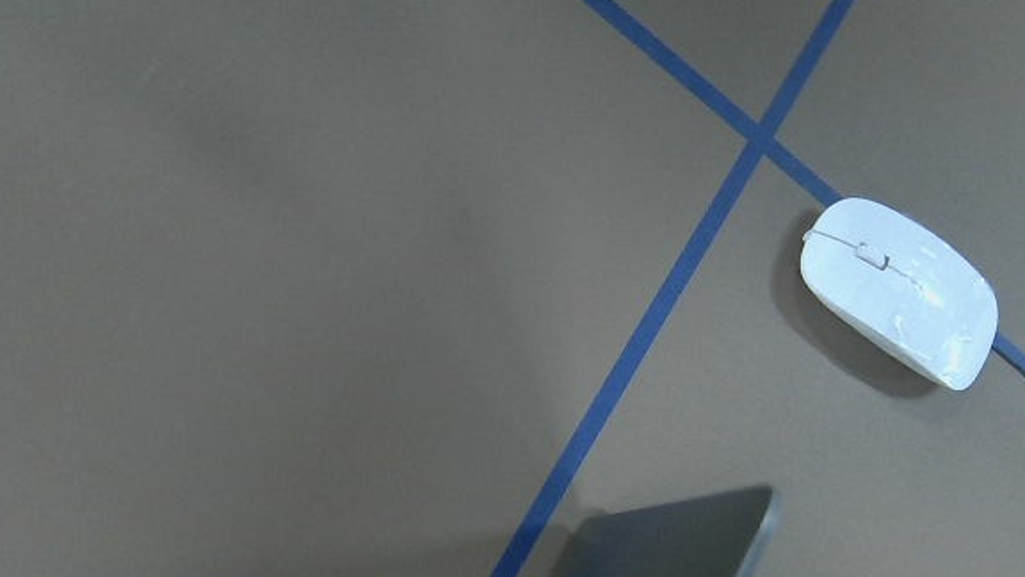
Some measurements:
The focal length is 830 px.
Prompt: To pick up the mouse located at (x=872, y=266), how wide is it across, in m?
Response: 0.057 m

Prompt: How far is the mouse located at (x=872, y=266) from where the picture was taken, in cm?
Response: Around 37.2 cm.

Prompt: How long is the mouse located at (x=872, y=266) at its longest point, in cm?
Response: Maybe 10.4 cm.

